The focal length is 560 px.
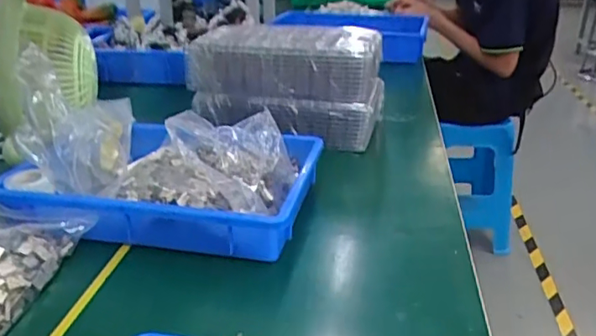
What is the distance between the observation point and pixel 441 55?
5.851ft

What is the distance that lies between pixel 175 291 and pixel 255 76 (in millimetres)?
390

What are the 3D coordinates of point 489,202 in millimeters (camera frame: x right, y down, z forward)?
(691, 122, 2004)

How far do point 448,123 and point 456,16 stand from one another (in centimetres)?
34.4

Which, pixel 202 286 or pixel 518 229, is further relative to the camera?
pixel 518 229

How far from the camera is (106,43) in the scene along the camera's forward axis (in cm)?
136.0

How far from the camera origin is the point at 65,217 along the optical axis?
637 mm

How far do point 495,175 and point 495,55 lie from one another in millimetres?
560

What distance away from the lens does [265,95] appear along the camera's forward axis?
912 millimetres

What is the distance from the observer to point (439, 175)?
2.627 feet

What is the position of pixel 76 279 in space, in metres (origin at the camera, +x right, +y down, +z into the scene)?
(-0.252, 0.127, 0.633)

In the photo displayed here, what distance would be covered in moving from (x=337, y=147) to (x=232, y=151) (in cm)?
31.0

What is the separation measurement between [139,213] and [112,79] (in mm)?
798

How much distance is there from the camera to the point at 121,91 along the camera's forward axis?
1.346 meters

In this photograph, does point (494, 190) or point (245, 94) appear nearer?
point (245, 94)

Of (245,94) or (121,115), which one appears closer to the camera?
(121,115)

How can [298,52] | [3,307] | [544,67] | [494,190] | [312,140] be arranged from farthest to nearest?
[494,190] → [544,67] → [298,52] → [312,140] → [3,307]

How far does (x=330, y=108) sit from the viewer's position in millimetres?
880

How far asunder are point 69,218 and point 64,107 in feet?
0.430

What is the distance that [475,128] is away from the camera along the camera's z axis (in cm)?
181.7

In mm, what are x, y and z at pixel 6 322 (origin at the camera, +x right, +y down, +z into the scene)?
(-272, 144, 518)

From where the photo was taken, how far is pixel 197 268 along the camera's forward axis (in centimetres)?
64.3

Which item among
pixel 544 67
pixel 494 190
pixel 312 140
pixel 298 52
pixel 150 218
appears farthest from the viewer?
pixel 494 190
